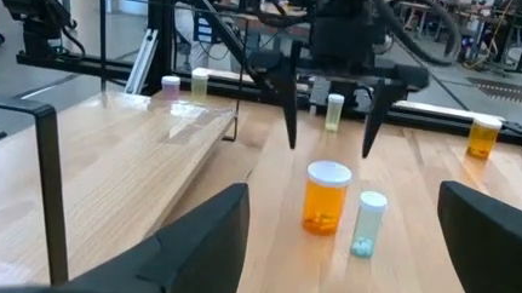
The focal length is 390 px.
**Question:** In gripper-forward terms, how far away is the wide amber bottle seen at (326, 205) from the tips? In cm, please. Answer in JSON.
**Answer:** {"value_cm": 25.2}

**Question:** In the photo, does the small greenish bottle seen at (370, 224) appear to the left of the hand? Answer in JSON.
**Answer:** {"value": false}

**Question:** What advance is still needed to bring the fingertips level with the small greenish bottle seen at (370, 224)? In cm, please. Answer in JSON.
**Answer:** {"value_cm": 22.3}

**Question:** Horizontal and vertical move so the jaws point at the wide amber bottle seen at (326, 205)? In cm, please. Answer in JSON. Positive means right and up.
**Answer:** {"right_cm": -0.1, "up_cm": -15.3}

